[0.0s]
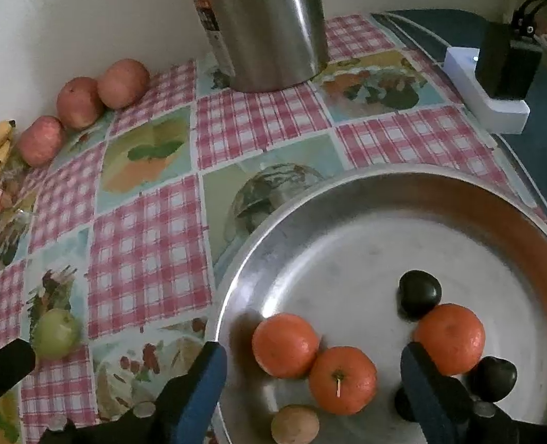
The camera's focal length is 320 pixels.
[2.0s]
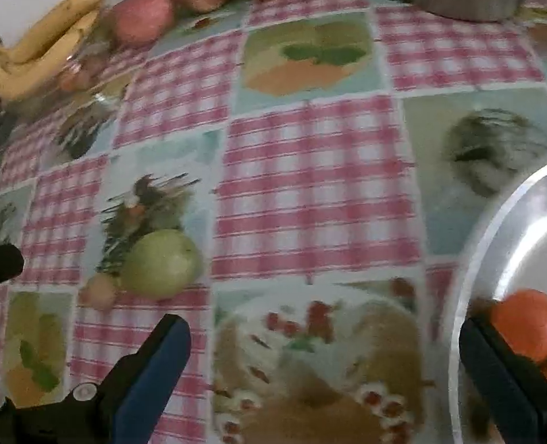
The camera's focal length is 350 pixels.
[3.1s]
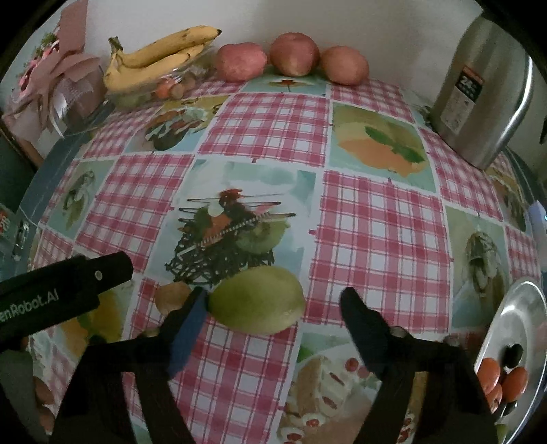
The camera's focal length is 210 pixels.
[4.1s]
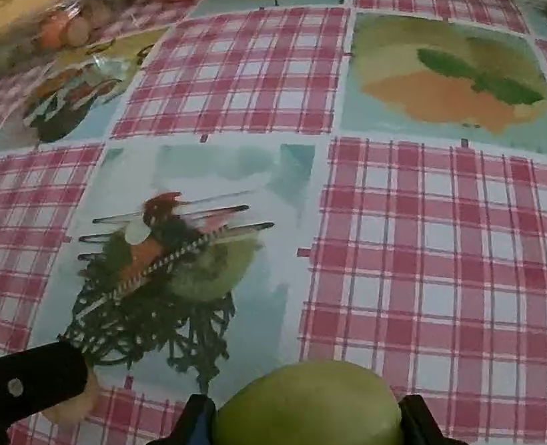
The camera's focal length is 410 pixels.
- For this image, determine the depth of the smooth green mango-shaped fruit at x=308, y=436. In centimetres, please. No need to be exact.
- 9 centimetres
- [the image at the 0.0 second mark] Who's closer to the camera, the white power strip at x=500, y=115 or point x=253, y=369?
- point x=253, y=369
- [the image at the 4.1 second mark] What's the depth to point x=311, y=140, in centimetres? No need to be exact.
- 18 centimetres
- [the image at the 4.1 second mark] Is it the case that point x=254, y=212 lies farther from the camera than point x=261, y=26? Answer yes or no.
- no
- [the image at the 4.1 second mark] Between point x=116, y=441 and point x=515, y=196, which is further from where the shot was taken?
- point x=515, y=196
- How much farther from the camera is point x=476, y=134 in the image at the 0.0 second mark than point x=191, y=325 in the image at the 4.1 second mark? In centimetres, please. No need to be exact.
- 8 centimetres
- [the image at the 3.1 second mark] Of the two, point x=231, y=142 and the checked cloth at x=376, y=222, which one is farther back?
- point x=231, y=142
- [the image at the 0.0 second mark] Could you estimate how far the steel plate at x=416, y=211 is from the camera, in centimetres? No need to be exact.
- 19 centimetres
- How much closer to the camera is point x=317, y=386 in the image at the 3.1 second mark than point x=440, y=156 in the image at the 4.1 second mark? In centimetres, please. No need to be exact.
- 6 centimetres
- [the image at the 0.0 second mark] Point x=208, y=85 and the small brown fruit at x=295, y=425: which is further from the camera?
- point x=208, y=85
